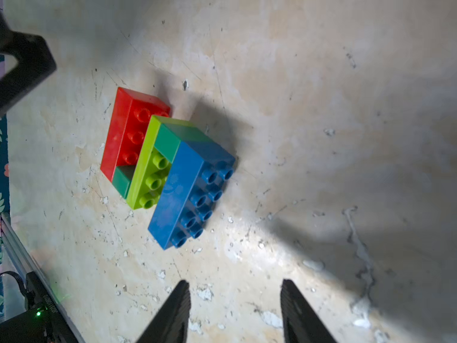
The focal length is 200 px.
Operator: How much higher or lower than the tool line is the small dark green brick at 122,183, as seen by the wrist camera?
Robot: Up: 0.7 inches.
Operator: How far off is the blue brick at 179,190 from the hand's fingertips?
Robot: Around 2.2 inches.
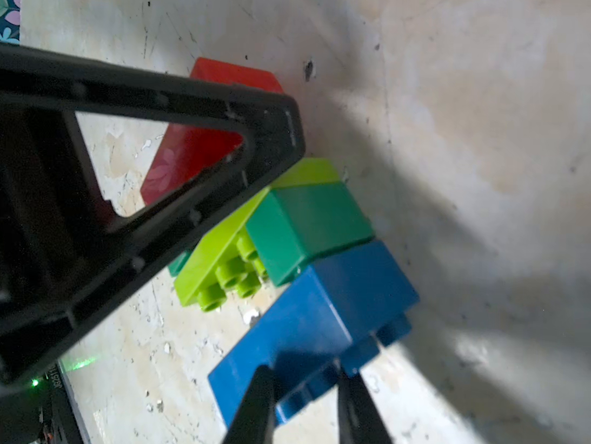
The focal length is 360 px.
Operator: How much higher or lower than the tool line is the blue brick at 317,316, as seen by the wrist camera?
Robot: Up: 1.0 inches.
